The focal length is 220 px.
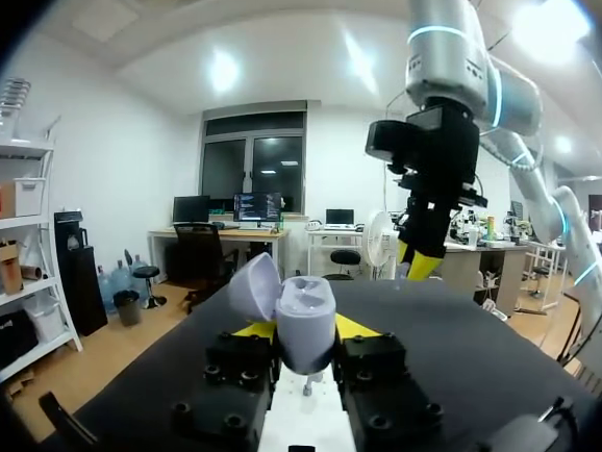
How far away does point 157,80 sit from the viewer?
1688 millimetres

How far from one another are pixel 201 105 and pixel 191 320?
3.152 meters

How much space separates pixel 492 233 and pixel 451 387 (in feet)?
5.739

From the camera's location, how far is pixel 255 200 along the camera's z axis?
2530 mm

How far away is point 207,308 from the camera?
0.437 meters

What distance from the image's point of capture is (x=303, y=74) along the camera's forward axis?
79.39 inches

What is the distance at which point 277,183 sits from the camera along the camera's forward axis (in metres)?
2.963

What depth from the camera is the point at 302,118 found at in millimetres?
2853

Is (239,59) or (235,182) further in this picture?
(235,182)

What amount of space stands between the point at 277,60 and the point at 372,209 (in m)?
2.112

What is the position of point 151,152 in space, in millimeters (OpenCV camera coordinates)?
(-1868, -931, 2165)

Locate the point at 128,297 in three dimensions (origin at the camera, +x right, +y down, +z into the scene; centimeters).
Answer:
(-152.4, 61.0, 141.0)

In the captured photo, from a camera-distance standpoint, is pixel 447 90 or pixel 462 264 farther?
pixel 462 264

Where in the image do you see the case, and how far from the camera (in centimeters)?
(305, 321), 8.1 centimeters

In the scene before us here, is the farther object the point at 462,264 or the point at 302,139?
the point at 302,139

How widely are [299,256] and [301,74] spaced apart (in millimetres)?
2201

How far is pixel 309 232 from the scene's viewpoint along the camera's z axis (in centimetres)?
230.2

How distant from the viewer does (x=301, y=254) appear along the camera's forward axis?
2.746 metres
